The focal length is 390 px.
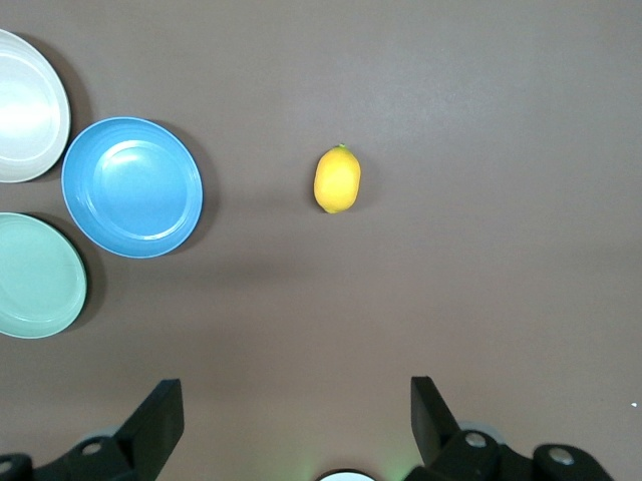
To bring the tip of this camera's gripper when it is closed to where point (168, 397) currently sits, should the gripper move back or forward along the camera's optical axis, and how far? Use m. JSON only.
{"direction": "back", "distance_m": 0.029}

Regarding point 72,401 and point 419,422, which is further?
point 72,401

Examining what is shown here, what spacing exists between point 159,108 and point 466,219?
1.534ft

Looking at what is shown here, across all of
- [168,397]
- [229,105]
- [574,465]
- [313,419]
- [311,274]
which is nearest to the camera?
[574,465]

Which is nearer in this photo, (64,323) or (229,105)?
(229,105)

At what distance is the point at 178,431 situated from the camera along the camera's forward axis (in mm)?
143

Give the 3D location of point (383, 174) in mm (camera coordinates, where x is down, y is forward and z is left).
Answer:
(-96, 556, -86)

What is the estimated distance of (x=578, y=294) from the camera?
59.0 cm

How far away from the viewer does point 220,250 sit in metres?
0.588

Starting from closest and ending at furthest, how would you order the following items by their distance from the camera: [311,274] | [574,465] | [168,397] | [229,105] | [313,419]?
[574,465], [168,397], [229,105], [311,274], [313,419]

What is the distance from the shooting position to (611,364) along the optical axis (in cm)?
61.6

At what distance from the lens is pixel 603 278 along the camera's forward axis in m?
0.583

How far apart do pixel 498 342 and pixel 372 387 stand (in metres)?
0.213

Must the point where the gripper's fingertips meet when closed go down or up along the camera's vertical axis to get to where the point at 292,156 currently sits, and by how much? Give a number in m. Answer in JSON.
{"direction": "up", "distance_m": 0.181}

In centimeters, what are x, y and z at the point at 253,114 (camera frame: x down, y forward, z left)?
(-17.8, 54.2, 9.8)

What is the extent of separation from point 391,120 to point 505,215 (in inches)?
8.53

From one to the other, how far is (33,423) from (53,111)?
529mm

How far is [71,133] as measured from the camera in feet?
1.818

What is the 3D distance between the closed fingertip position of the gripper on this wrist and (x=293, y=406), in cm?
52.9

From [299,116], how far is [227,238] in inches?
8.18

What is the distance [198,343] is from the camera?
62.4 centimetres

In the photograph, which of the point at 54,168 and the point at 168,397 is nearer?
the point at 168,397

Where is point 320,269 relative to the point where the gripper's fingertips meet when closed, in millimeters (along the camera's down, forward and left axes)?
(-19, 427, -6)

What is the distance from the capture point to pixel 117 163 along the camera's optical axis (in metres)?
0.556

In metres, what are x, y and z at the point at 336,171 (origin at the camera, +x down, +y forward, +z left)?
(-0.087, 0.484, -0.016)

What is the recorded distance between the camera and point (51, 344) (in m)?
0.632

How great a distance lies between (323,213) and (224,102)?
209mm
